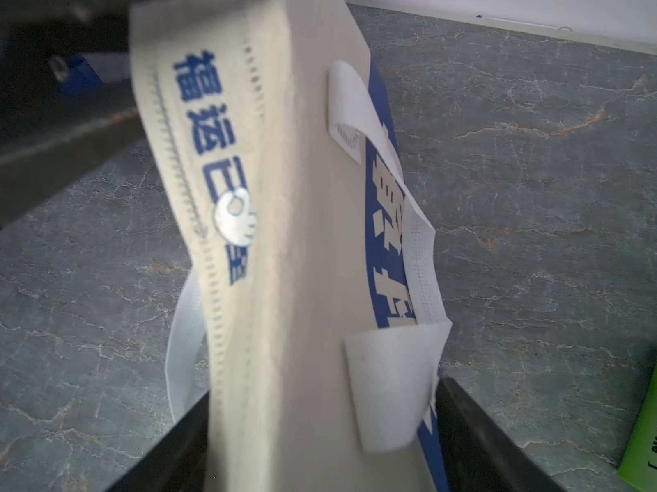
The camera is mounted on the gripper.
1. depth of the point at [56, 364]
roughly 316 millimetres
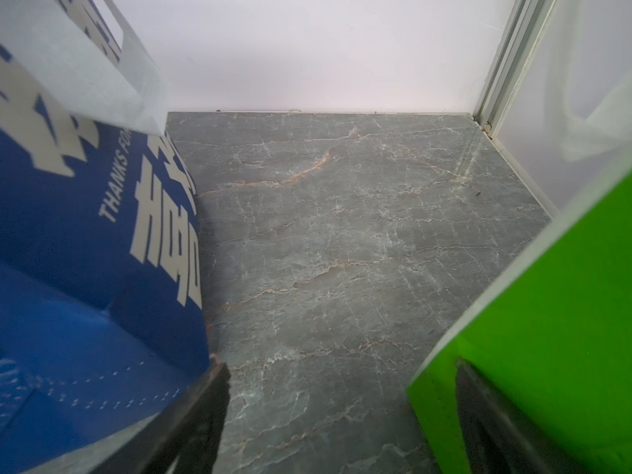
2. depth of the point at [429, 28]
roughly 331 millimetres
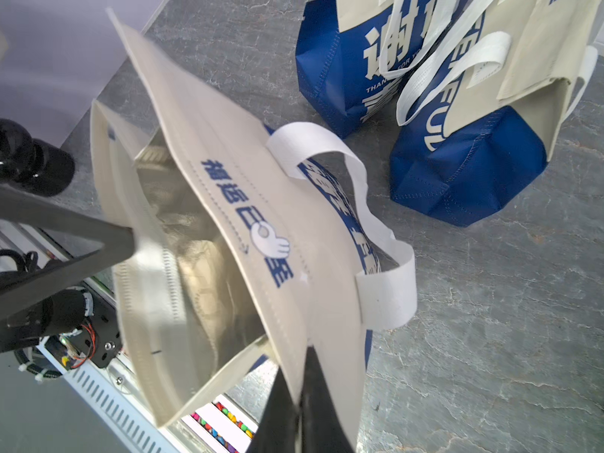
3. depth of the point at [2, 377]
roughly 406 millimetres
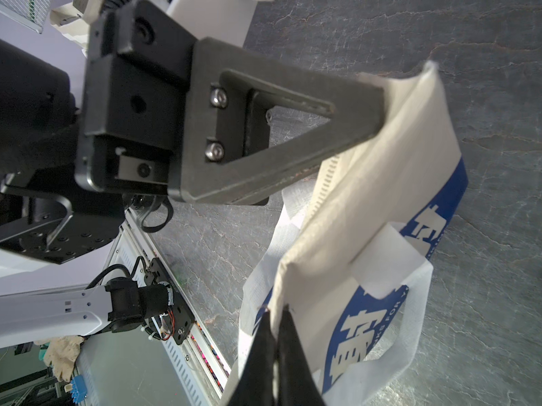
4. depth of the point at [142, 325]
roughly 575 millimetres
